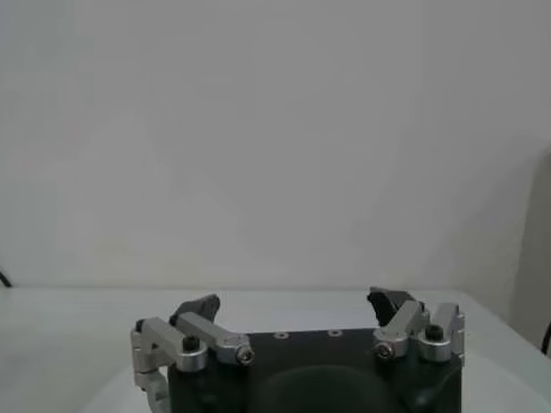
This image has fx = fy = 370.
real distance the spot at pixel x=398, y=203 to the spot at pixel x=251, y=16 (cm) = 34
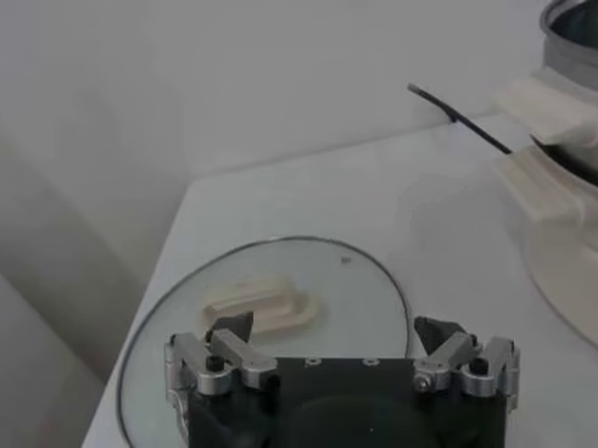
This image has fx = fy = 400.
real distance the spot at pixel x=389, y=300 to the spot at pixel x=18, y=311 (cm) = 57
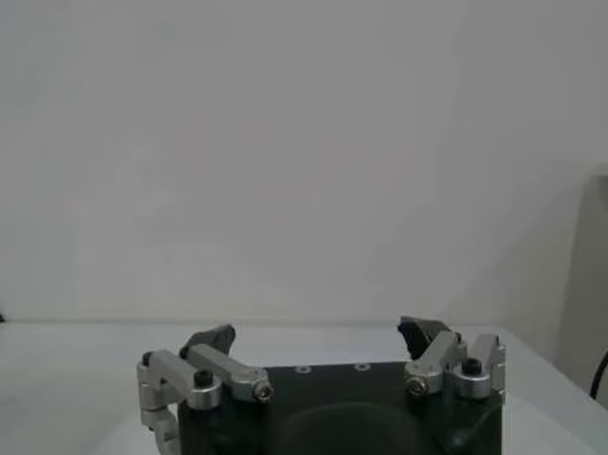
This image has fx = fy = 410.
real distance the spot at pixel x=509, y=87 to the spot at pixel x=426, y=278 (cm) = 27
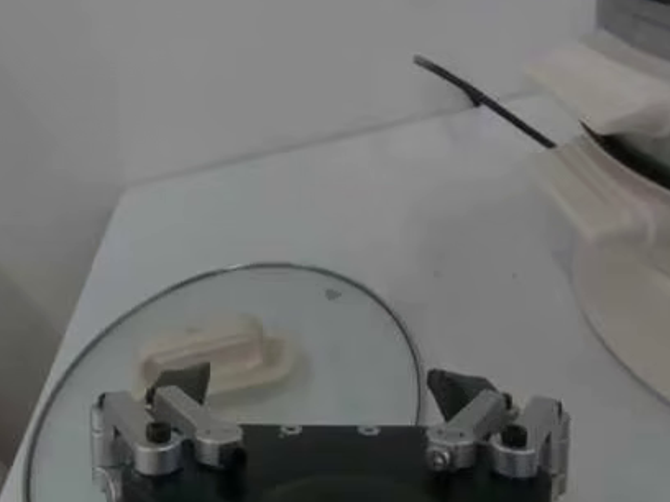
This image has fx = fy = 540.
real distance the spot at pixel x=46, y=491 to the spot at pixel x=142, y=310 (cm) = 16
